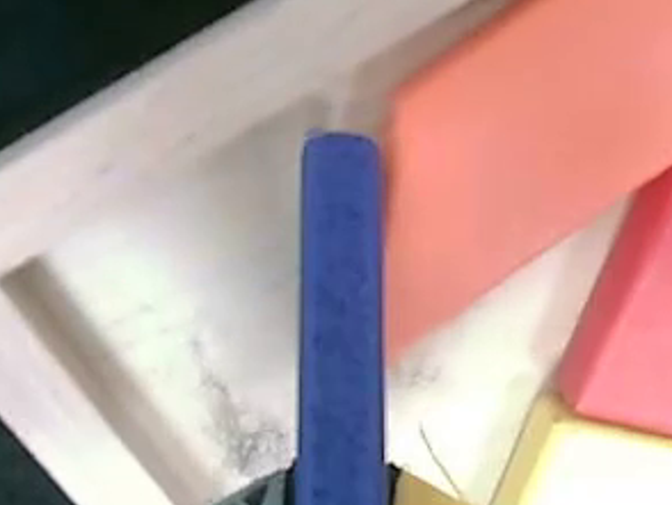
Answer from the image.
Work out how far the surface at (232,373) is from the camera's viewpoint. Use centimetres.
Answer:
13.6 centimetres
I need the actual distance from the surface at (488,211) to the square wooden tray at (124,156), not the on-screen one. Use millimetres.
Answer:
43 millimetres
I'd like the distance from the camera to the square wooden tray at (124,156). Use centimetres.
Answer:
12.0 centimetres
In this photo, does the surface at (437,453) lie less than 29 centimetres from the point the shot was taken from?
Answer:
yes
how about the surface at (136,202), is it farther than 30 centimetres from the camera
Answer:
no
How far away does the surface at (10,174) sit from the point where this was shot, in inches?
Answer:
4.7 inches
